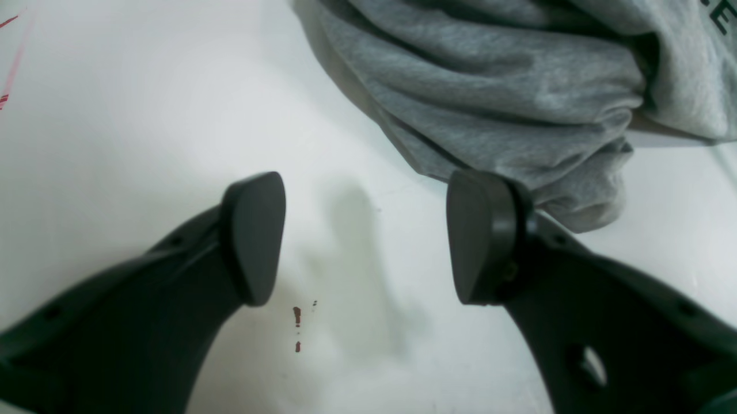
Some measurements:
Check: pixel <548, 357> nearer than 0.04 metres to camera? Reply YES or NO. NO
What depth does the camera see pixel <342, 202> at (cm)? Approximately 19 centimetres
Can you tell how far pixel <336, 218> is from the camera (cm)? Approximately 19 centimetres
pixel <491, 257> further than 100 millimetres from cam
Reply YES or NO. NO
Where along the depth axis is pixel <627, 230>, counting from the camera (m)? Approximately 0.19 metres
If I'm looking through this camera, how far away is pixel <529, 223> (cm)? Approximately 7 centimetres
